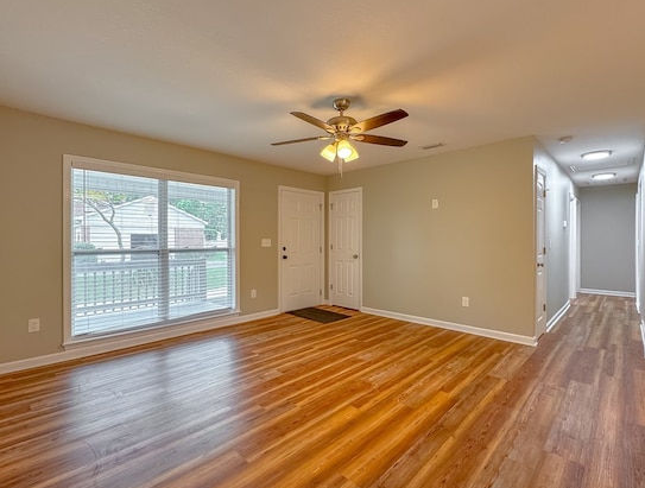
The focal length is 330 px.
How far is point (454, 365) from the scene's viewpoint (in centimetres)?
327

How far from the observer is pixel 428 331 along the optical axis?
174 inches

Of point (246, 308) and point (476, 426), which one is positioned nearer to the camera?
point (476, 426)

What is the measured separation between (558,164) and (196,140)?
5.19 meters

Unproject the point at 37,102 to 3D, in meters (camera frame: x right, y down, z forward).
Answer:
(-2.47, -1.22, 2.73)

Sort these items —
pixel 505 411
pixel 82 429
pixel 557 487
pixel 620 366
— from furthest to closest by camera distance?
pixel 620 366 > pixel 505 411 > pixel 82 429 > pixel 557 487

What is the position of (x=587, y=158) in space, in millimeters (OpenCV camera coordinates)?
(3686, -1199, 4889)

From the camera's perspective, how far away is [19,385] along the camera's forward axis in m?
2.60

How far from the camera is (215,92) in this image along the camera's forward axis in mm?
2599

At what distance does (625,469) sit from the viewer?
1.85 metres

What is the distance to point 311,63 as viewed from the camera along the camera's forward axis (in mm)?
2208

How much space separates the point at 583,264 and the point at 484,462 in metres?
7.47

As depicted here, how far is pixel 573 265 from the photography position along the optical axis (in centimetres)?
682

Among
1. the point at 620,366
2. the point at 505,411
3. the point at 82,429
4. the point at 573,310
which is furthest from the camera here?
the point at 573,310

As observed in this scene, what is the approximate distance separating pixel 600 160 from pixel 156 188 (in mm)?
6122

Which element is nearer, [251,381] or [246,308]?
[251,381]

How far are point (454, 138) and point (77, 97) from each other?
12.5 ft

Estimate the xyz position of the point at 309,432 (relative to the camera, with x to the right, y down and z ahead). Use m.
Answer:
(-0.09, 1.18, 2.09)

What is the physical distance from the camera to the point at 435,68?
2.31 m

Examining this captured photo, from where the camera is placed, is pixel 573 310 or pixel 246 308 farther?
pixel 573 310

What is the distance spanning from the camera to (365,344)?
3.83 meters

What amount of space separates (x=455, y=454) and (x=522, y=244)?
2.82 meters

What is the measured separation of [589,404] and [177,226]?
14.1 ft
